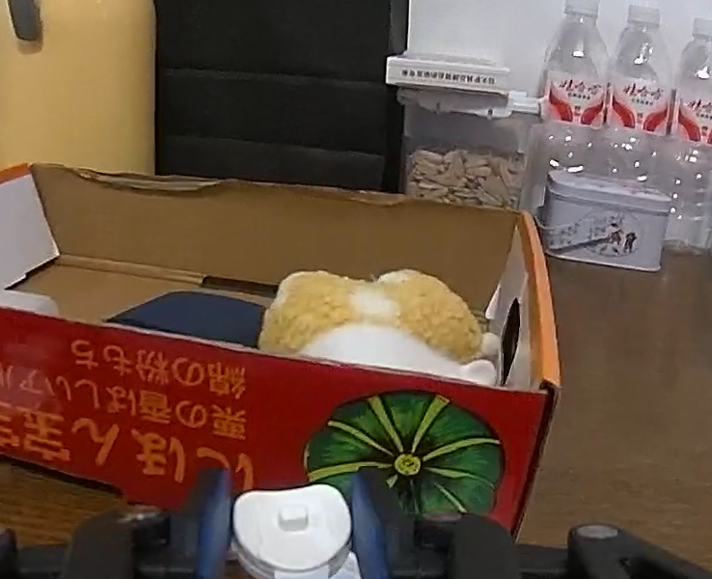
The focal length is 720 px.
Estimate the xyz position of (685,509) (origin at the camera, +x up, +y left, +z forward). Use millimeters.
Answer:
(-87, -135, 260)

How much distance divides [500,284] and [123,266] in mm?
242

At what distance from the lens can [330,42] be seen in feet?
1.92

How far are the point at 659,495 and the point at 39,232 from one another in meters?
0.40

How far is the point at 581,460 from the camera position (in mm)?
292

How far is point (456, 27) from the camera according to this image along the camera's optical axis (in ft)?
2.20

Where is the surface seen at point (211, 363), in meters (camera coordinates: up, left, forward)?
(-0.021, 0.042, 0.205)

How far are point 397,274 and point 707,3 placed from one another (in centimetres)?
52.1

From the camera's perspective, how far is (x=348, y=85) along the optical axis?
59.1 cm

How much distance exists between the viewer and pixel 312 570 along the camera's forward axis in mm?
109

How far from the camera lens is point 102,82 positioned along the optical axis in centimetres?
51.0

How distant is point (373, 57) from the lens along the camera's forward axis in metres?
0.58

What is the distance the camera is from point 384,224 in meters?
0.42

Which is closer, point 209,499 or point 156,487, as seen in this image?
point 209,499

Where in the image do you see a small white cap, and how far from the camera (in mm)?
[289,530], 114 mm

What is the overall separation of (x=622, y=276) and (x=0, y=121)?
1.696ft

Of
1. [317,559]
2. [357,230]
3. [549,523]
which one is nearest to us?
[317,559]

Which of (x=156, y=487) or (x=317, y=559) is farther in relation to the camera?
(x=156, y=487)
